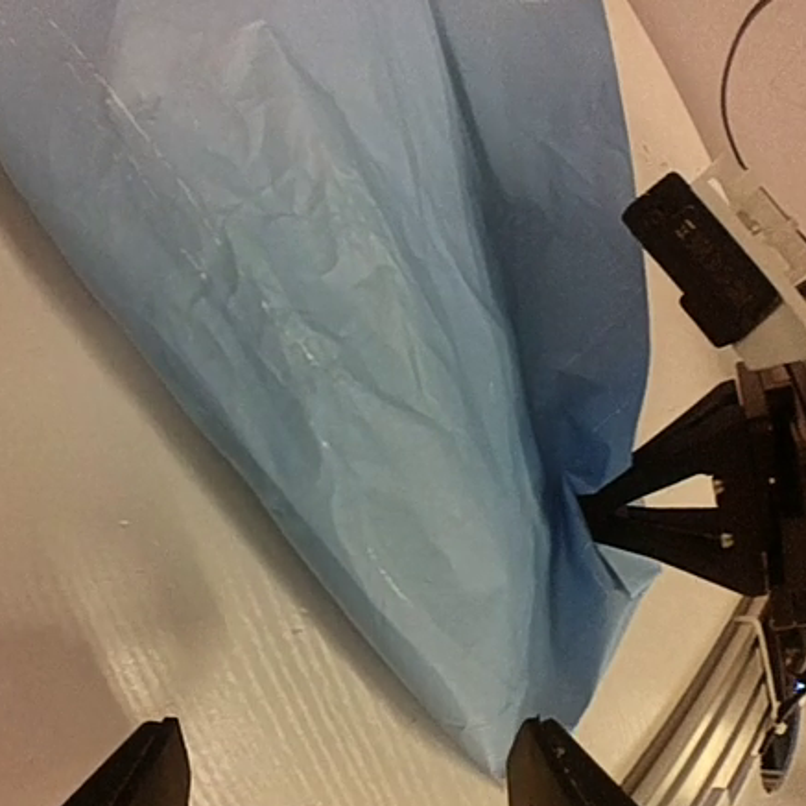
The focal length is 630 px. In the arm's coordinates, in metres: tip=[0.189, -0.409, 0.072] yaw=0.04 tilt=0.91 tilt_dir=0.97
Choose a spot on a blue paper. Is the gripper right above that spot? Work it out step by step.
Blue paper: pixel (342, 211)
Where the gripper would land: (191, 685)
Offset right in the image ≈ 0.042 m
Offset up in the image ≈ 0.147 m
Image right, in the arm's axes = (cos(yaw), sin(yaw)) = (cos(0.04), sin(0.04)) = (0.999, 0.040)
Image up, in the arm's axes = (-sin(yaw), cos(yaw)) = (-0.040, 0.999)
Move = offset right · image right + offset up · image up = 0.042 · (0.999, 0.040) + 0.147 · (-0.040, 0.999) = (0.036, 0.149) m
Target = tip + move = (0.189, -0.409) + (0.036, 0.149) = (0.225, -0.260) m
Distance to move = √(0.036² + 0.149²) = 0.153 m
Lined up (within 0.02 m)? 0.153 ≥ 0.02, so no
